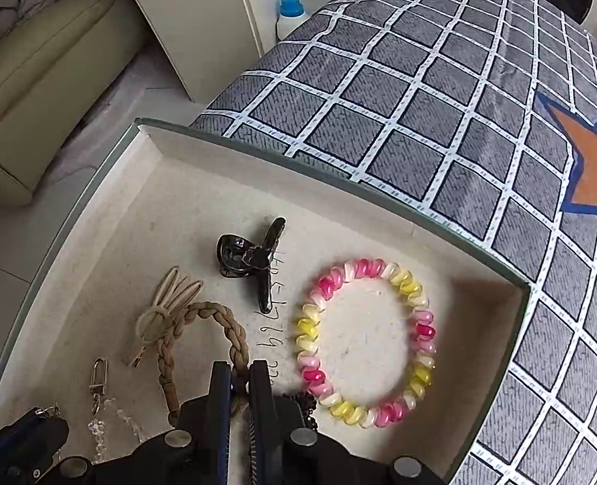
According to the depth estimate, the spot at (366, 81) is 21.2 cm from the camera.
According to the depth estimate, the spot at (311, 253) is 16.3 cm from the camera.
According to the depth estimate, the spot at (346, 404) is 13.1 cm from the camera.
